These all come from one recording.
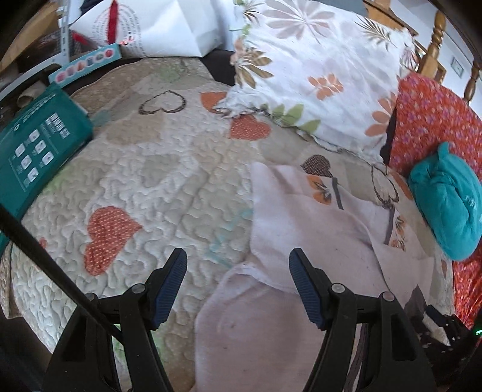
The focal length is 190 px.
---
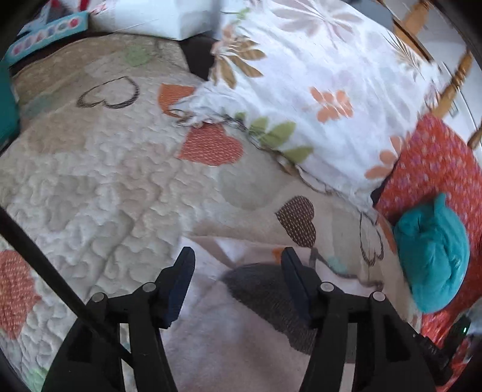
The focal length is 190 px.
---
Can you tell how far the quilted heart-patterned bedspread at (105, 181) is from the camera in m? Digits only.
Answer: 0.152
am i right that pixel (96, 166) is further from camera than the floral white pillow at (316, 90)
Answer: Nope
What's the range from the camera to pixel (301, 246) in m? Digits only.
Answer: 0.223
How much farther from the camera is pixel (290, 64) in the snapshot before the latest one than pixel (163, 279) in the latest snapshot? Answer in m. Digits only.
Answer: 0.224
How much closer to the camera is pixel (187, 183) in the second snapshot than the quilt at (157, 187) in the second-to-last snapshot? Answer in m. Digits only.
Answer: 0.033
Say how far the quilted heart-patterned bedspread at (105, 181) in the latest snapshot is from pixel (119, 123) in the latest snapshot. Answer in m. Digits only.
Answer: 0.092
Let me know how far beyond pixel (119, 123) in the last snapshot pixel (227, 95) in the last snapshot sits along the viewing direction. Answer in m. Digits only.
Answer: 0.057
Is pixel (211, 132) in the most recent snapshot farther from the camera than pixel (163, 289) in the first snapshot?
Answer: Yep
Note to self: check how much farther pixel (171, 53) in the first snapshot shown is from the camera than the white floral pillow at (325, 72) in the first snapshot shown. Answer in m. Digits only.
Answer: 0.095
